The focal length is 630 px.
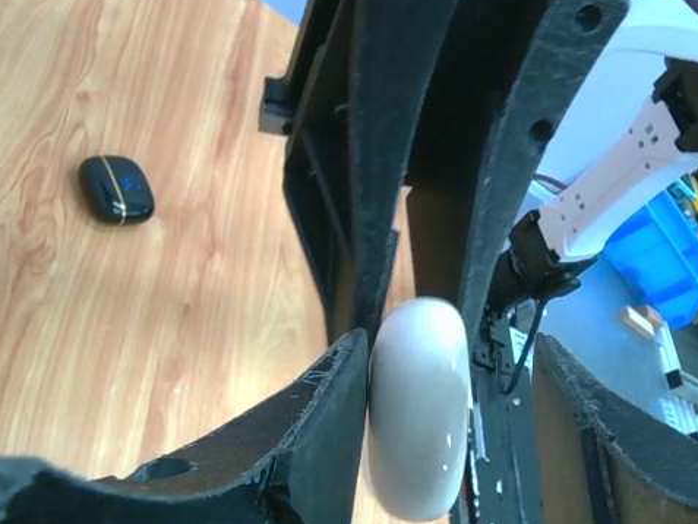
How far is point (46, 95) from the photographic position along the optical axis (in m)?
0.501

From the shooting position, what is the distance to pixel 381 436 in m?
0.143

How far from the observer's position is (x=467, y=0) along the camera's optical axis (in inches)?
6.18

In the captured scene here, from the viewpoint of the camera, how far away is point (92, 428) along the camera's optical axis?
408 millimetres

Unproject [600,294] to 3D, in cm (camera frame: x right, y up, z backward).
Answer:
(39.8, -5.2, -95.3)

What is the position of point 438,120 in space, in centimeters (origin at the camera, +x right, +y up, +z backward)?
(2.7, 4.3, -19.0)

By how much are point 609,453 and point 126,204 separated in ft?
1.437

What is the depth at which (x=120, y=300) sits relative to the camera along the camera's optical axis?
45.8 cm

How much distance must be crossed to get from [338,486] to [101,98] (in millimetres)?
491

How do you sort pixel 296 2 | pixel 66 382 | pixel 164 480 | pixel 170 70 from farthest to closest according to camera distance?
pixel 296 2 → pixel 170 70 → pixel 66 382 → pixel 164 480

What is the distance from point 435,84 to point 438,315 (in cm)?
7.0

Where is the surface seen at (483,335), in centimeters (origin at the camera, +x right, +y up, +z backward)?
(15.1, -8.2, -69.1)

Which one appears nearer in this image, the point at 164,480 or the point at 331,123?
the point at 164,480

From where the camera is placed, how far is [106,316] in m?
0.447

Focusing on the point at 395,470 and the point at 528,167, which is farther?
the point at 528,167

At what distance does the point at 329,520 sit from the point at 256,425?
0.070 feet

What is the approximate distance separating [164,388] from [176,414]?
0.064ft

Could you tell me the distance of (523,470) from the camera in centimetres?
63.7

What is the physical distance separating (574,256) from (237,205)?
1.065ft

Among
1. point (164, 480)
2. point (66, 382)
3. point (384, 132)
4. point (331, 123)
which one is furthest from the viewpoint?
point (66, 382)

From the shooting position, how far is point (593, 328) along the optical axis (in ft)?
2.883

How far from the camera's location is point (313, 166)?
0.625 ft

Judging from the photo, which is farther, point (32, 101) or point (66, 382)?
point (32, 101)
